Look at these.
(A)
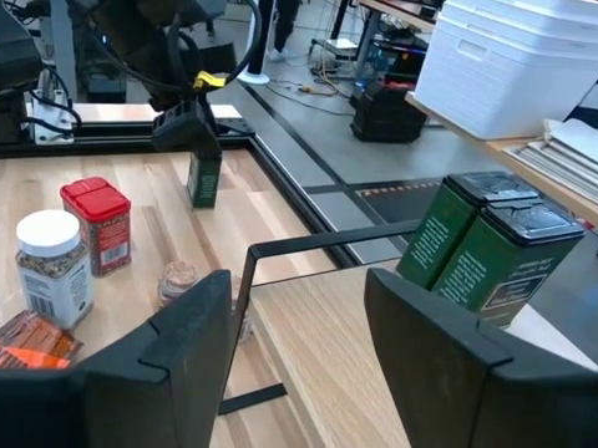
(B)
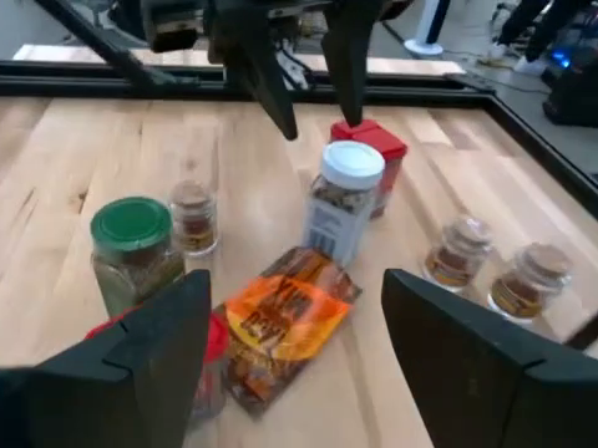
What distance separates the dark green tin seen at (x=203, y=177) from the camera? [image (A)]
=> About 51.7 centimetres.
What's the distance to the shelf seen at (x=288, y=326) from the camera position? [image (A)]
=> Depth: 23.4 centimetres.
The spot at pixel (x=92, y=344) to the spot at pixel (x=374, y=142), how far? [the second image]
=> The distance is about 33.3 centimetres.
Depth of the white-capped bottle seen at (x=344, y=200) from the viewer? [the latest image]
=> Depth: 29.8 centimetres.
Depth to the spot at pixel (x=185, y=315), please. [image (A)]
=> About 7.6 centimetres from the camera.
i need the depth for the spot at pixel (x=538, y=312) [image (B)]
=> The camera is 33.7 centimetres from the spot at pixel (x=538, y=312).
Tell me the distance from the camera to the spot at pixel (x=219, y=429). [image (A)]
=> Its depth is about 32.1 centimetres.
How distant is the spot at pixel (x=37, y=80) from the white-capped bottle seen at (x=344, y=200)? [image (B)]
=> ~46.8 centimetres
